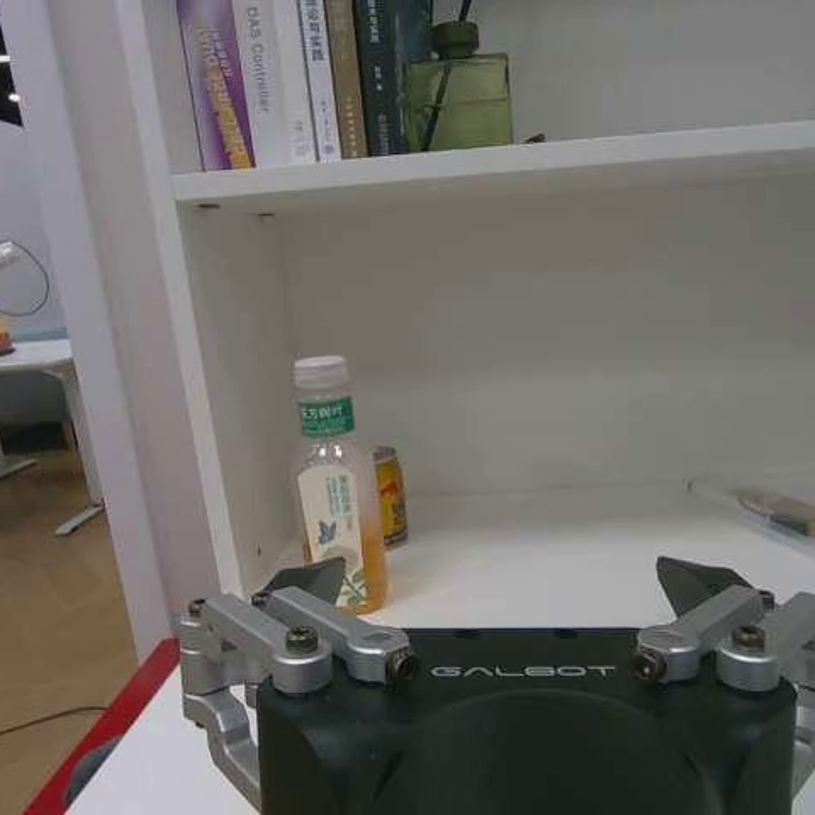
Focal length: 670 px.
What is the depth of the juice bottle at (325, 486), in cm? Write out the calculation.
Physical size ≈ 6.0 cm
Opposite edges: (295, 491), (374, 480)
Apparent size = sqrt((374 - 295)^2 + (491 - 480)^2) = 80 px
Depth = focal length * physical size / apparent size = 670 * 6.0 / 80 = 50.2 cm
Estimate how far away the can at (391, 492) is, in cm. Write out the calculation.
Physical size ≈ 9.5 cm
Opposite edges: (385, 446), (398, 544)
Apparent size = sqrt((398 - 385)^2 + (544 - 446)^2) = 99 px
Depth = focal length * physical size / apparent size = 670 * 9.5 / 99 = 64.3 cm
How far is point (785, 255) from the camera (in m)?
0.704
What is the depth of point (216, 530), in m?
0.541
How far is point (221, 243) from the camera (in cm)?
56.0
